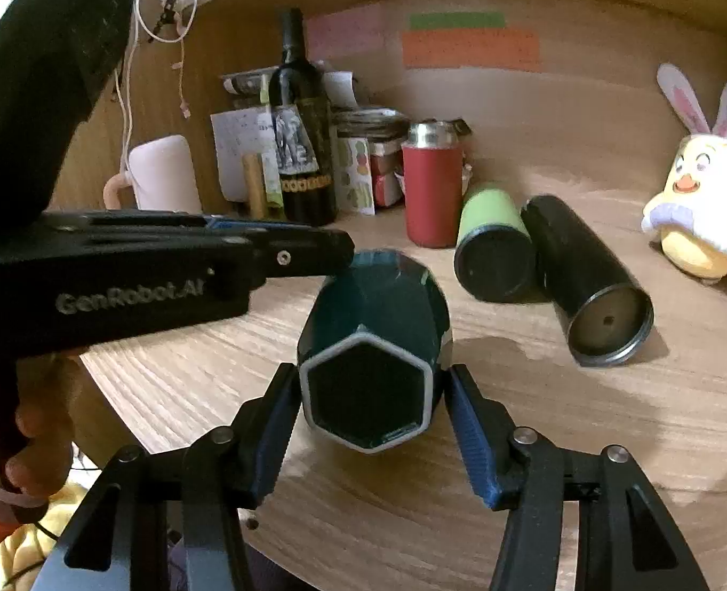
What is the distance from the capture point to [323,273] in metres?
0.125

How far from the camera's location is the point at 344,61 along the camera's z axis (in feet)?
1.471

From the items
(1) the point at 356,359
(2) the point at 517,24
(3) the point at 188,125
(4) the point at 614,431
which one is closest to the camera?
(1) the point at 356,359

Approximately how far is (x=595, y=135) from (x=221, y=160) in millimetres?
561

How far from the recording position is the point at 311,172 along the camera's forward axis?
37.6 centimetres

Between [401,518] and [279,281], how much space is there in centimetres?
23.6

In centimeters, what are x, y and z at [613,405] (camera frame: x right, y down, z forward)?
(14.6, 6.6, 14.4)

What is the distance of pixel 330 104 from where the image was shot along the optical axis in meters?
0.370

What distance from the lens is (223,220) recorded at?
12.8 centimetres

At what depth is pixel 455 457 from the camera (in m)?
0.140

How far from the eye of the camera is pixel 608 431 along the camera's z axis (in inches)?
5.15

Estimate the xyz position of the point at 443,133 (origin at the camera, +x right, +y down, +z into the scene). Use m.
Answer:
(0.076, -0.154, 0.280)

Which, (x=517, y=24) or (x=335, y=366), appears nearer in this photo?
(x=335, y=366)

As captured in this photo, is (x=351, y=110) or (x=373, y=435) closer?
(x=373, y=435)

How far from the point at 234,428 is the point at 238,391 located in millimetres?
114

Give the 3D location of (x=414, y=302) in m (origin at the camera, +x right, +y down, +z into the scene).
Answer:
(0.019, 0.003, 0.120)

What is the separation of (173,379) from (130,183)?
0.863ft

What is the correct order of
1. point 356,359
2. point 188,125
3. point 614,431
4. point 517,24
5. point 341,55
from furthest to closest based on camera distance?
1. point 341,55
2. point 188,125
3. point 517,24
4. point 614,431
5. point 356,359

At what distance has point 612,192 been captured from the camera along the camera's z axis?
1.166 ft

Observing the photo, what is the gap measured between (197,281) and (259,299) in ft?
0.728

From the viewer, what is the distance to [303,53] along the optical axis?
31.7 cm

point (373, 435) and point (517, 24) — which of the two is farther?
point (517, 24)

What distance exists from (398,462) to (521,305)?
0.162 metres
